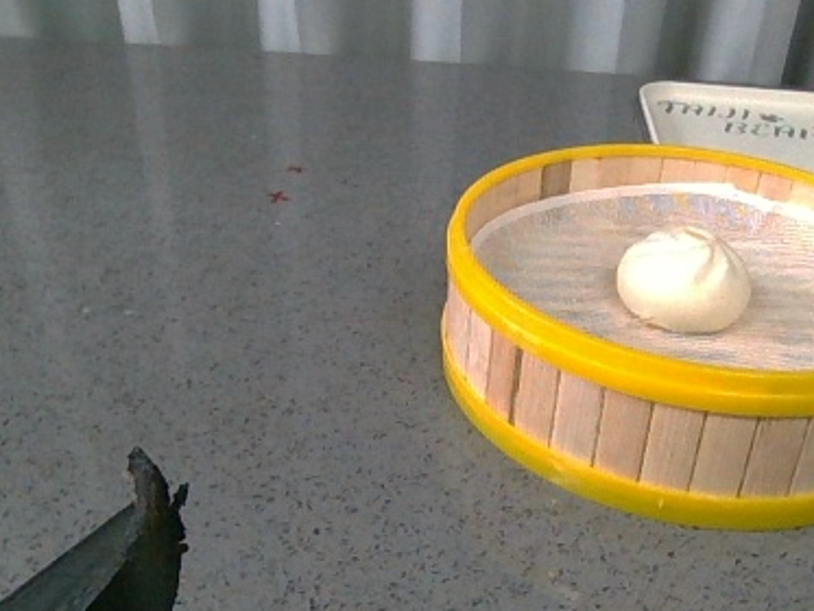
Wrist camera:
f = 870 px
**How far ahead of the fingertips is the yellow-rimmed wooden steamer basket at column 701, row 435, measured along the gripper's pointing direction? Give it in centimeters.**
approximately 16.1 centimeters

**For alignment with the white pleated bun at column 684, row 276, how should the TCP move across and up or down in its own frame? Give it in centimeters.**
right: 8.6 centimeters, down: 9.0 centimeters

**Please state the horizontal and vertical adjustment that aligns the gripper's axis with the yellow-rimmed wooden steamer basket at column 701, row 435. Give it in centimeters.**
right: 7.4 centimeters, down: 10.6 centimeters

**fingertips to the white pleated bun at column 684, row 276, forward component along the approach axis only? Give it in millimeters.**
approximately 251 millimeters

